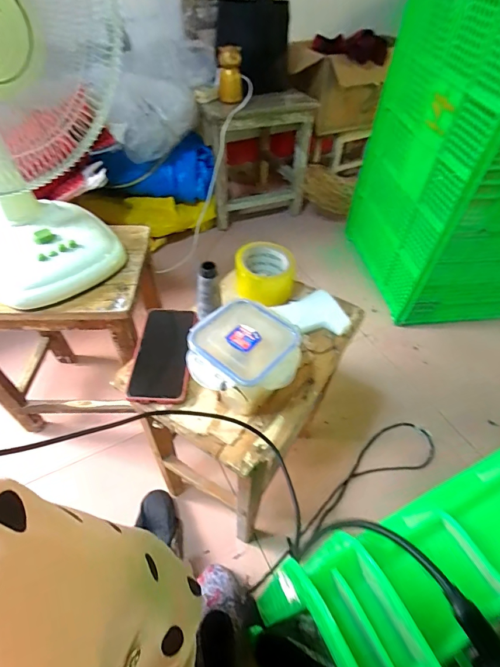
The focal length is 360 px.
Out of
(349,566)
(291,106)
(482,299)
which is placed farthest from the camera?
(291,106)

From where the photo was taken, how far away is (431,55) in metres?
0.925

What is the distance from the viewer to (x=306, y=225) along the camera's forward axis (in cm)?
154.9

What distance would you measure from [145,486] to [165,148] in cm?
108.3

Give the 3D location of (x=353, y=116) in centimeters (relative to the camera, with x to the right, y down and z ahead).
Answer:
(45.0, -94.7, 157.0)

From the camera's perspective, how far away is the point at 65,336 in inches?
40.29

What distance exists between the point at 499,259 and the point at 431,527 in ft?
3.458

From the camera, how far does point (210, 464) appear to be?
0.829m

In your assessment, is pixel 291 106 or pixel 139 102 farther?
pixel 291 106

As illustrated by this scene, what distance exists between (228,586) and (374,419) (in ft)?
1.793

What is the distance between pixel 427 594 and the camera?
18.6 centimetres

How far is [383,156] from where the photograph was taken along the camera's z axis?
3.988 feet

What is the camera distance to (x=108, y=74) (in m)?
1.275

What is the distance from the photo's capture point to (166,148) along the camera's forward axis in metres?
1.254

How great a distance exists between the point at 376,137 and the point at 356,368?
0.798 meters

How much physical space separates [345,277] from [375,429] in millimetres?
591

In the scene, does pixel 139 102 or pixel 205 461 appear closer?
pixel 205 461

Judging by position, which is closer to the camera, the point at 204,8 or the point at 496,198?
the point at 496,198

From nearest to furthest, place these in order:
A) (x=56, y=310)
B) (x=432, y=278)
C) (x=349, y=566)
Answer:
(x=349, y=566)
(x=56, y=310)
(x=432, y=278)

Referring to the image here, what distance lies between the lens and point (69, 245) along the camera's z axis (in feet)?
1.978

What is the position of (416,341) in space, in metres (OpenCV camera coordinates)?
(0.541, 0.026, 1.171)

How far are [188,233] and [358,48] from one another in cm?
96.1

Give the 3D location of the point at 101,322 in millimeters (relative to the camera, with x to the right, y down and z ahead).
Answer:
(-252, -18, 610)
